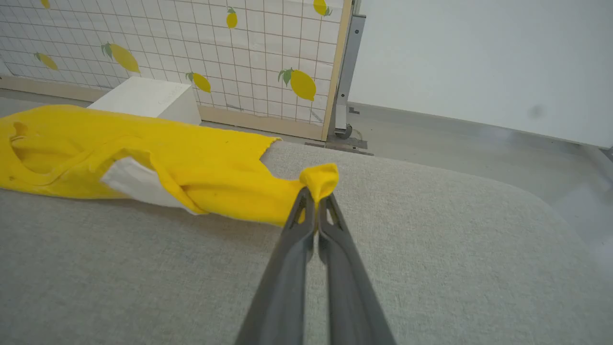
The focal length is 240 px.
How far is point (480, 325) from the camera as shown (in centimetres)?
16.6

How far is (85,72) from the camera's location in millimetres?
818

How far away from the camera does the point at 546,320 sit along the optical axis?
17.5 centimetres

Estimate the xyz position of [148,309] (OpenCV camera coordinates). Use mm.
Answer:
(-102, 90, 149)

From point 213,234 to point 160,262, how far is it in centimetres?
4.1

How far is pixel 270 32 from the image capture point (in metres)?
0.64

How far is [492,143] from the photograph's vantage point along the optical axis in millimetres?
986

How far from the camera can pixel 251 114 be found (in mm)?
847

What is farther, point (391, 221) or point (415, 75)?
point (415, 75)

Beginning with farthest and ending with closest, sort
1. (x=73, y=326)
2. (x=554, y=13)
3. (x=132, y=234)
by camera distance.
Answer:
(x=554, y=13) > (x=132, y=234) > (x=73, y=326)

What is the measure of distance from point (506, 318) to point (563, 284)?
8.6cm

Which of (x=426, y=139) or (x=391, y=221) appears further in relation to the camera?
(x=426, y=139)

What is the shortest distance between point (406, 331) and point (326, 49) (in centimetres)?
66.4

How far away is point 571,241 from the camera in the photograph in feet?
0.80

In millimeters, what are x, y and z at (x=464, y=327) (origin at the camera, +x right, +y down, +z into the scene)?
(113, 112, 164)

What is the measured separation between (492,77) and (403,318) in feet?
3.17

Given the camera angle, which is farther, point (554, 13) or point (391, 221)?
point (554, 13)

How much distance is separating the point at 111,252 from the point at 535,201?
17.94 inches

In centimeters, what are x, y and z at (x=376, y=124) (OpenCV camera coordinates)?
(29.7, -19.9, 99.9)

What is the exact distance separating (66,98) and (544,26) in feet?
5.63

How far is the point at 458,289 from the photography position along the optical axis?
0.601 feet

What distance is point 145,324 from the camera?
143mm

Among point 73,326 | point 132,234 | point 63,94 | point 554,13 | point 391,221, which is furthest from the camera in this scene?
point 63,94
